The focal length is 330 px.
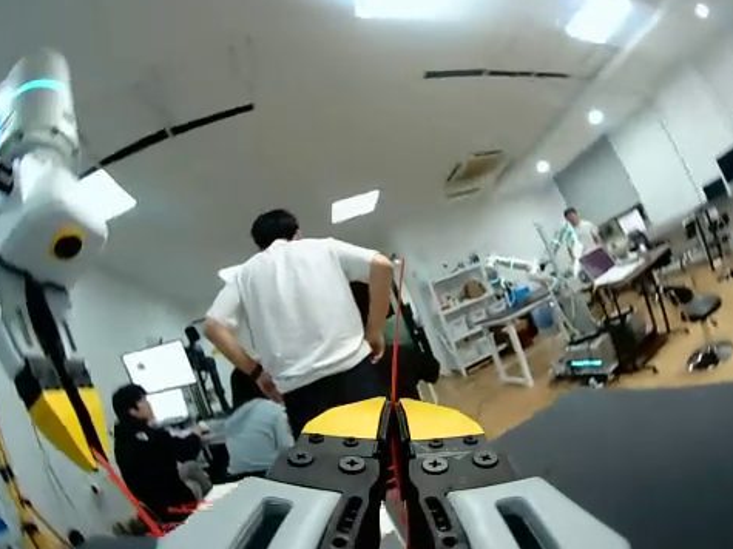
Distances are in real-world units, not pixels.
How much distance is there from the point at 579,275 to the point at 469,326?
2.18 meters

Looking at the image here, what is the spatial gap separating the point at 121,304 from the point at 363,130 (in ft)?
11.76

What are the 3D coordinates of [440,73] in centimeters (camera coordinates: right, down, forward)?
(53.1, -151.2, 206.2)

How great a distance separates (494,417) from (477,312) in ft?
7.71

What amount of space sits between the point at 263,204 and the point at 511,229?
13.002ft

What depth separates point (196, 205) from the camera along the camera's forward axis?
8.915ft

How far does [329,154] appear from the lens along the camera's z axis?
2743mm

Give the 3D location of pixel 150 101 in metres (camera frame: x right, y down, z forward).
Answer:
(-1.295, -0.980, 1.392)

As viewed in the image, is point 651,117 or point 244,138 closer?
point 244,138

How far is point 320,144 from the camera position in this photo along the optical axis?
2.54 m

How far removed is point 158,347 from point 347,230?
10.402 feet

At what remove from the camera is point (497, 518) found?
4.2 cm

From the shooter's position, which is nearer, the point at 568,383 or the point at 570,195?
the point at 568,383

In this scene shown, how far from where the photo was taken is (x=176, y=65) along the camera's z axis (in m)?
1.26

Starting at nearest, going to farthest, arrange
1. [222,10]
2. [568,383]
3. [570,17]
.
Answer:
[222,10] < [570,17] < [568,383]

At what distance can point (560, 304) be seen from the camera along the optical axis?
247.2cm

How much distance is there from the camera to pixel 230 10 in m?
1.08

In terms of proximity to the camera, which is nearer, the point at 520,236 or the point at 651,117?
the point at 651,117

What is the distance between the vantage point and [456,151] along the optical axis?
341.8cm

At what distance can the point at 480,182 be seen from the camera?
14.703 feet

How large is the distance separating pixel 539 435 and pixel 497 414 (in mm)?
2339

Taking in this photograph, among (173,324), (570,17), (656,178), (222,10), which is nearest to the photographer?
(222,10)

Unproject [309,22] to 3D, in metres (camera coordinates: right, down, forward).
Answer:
(-0.341, -1.337, 1.340)
